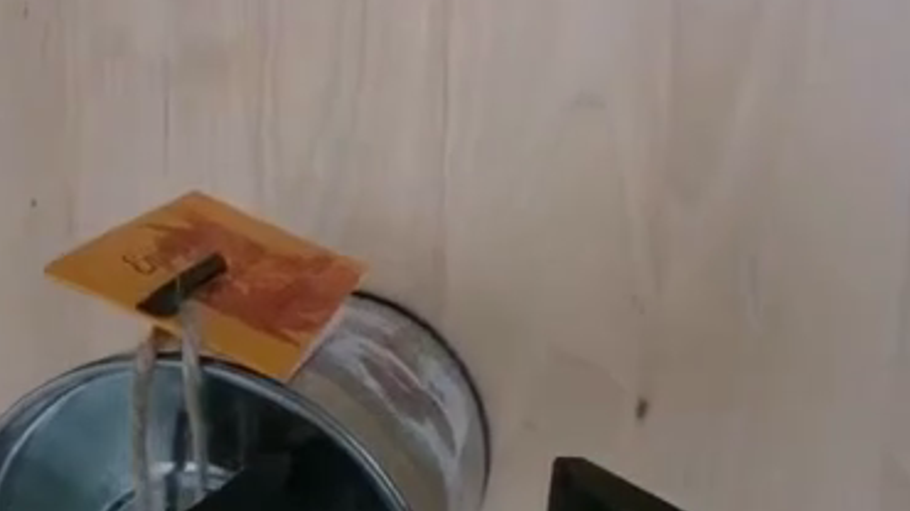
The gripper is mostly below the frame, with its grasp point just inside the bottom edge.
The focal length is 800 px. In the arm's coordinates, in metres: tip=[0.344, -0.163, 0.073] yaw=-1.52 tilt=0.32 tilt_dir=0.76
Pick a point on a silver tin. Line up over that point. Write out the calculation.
Silver tin: at (379, 394)
Going straight down, the gripper lands at: (420, 490)
Offset right in the picture ≈ -0.008 m
Offset up in the picture ≈ 0.010 m
Picture right, in the arm's axes = (cos(yaw), sin(yaw)) = (cos(-1.52), sin(-1.52)) = (0.051, -0.999)
Picture up, in the arm's axes = (-sin(yaw), cos(yaw)) = (0.999, 0.051)
Move = offset right · picture right + offset up · picture up = -0.008 · (0.051, -0.999) + 0.010 · (0.999, 0.051) = (0.010, 0.009) m
New position = tip + move = (0.344, -0.163) + (0.010, 0.009) = (0.354, -0.154) m
Distance to move = √(0.010² + 0.009²) = 0.013 m
Lined up already (within 0.02 m)? 0.013 < 0.02, so yes
